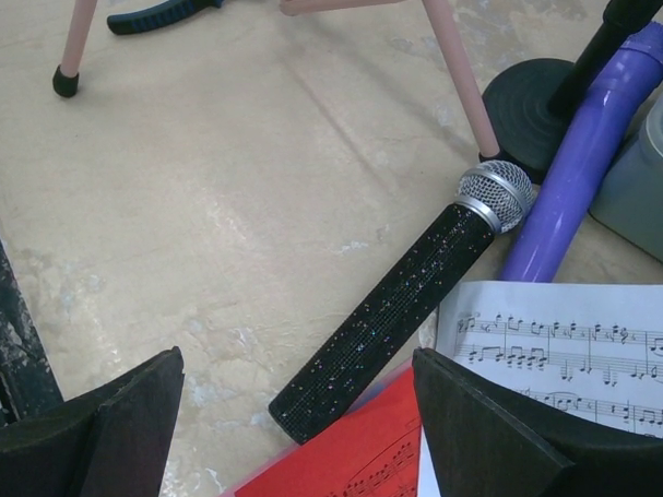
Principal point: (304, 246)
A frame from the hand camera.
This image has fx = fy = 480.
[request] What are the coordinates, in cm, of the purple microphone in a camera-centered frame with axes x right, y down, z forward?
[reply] (22.3, -11.6, 31.9)
